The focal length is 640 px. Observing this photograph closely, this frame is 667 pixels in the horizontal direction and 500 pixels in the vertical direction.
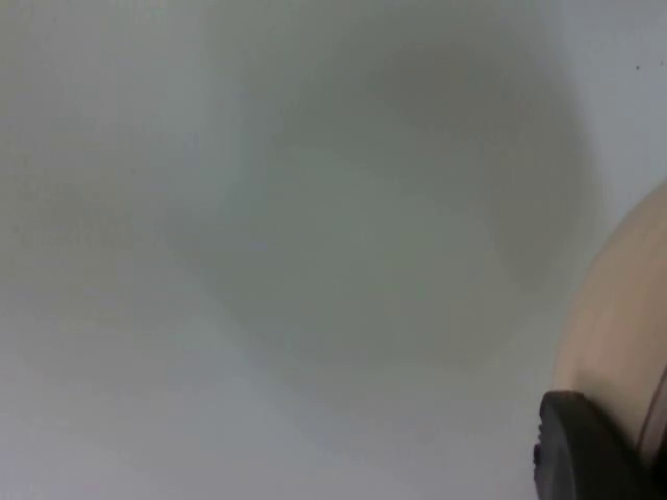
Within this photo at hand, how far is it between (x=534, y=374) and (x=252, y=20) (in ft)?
0.537

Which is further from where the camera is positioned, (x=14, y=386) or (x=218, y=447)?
(x=218, y=447)

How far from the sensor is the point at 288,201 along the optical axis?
209 millimetres

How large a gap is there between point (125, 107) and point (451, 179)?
108 mm

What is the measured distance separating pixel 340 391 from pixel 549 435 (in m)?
0.119

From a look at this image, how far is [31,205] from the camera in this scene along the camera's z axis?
187 mm

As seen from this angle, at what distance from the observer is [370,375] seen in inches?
8.98

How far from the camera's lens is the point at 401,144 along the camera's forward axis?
0.706ft

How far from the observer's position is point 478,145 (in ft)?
0.723

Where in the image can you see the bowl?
(615,322)

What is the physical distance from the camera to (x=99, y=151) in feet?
0.622

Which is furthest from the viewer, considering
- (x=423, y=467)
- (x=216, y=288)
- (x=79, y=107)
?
(x=423, y=467)

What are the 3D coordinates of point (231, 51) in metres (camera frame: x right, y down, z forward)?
(-0.032, -0.064, 0.196)

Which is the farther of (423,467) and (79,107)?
(423,467)

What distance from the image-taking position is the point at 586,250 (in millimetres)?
242

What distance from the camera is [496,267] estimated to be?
0.232m

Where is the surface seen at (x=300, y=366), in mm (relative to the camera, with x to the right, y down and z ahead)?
(-13, 36, 220)

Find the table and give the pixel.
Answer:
(156, 157)

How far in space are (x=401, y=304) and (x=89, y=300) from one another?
0.337ft
